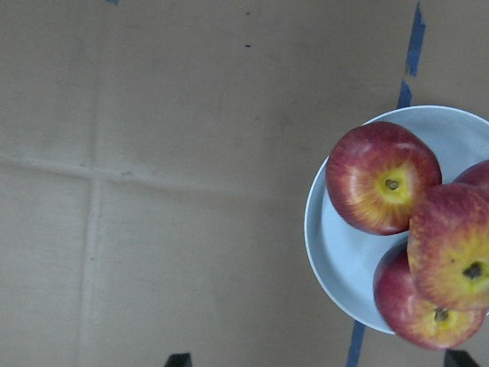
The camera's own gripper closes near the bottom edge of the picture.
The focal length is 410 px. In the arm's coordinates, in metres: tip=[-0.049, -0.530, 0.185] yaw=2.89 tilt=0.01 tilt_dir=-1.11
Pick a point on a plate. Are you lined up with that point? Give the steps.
Plate: pixel (345, 254)
Going straight down, the gripper lands at: (303, 262)
Gap right in the picture ~ 0.034 m
Gap up in the picture ~ 0.008 m
Picture right, in the arm's axes = (cos(yaw), sin(yaw)) = (cos(2.89), sin(2.89)) = (-0.969, 0.249)
Picture up, in the arm's axes = (-sin(yaw), cos(yaw)) = (-0.249, -0.969)
Move = gap right * picture right + gap up * picture up = 0.034 * (-0.969, 0.249) + 0.008 * (-0.249, -0.969) = (-0.035, 0.001) m
New position = tip + move = (-0.049, -0.530) + (-0.035, 0.001) = (-0.084, -0.529) m
Distance to move = sqrt((-0.035)**2 + 0.001**2) = 0.035 m
Lined up (within 0.02 m)? 0.035 >= 0.02, so no
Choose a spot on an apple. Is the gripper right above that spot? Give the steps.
Apple: pixel (381, 166)
Going straight down, the gripper lands at: (303, 262)
Gap right in the picture ~ 0.047 m
Gap up in the picture ~ 0.077 m
Picture right, in the arm's axes = (cos(yaw), sin(yaw)) = (cos(2.89), sin(2.89)) = (-0.969, 0.249)
Picture up, in the arm's axes = (-sin(yaw), cos(yaw)) = (-0.249, -0.969)
Move = gap right * picture right + gap up * picture up = 0.047 * (-0.969, 0.249) + 0.077 * (-0.249, -0.969) = (-0.065, -0.063) m
New position = tip + move = (-0.049, -0.530) + (-0.065, -0.063) = (-0.114, -0.593) m
Distance to move = sqrt((-0.065)**2 + (-0.063)**2) = 0.091 m
Lined up (within 0.02 m)? 0.091 >= 0.02, so no
